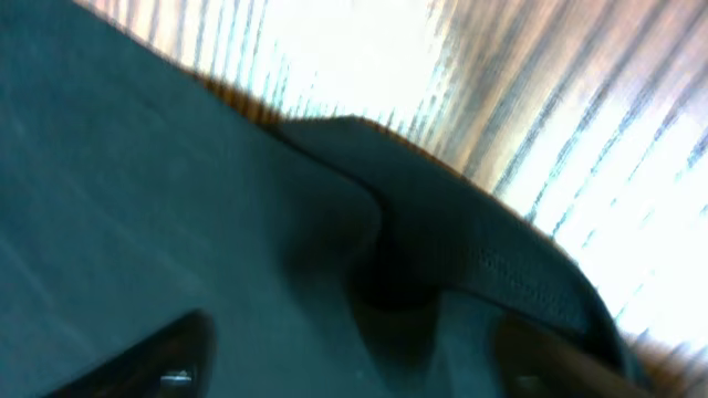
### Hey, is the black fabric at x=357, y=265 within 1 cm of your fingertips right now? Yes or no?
no

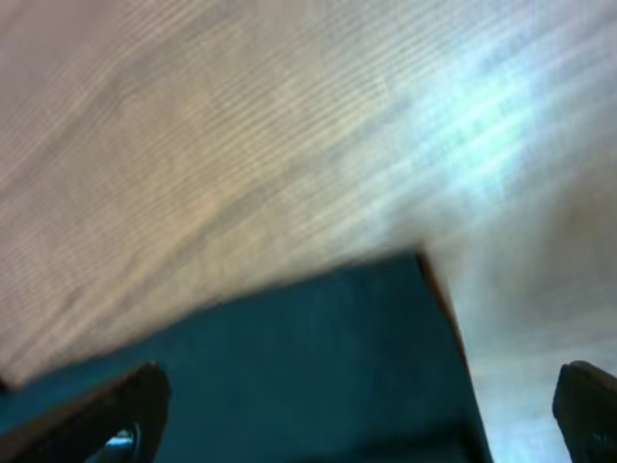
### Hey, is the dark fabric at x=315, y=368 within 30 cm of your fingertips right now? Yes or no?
yes

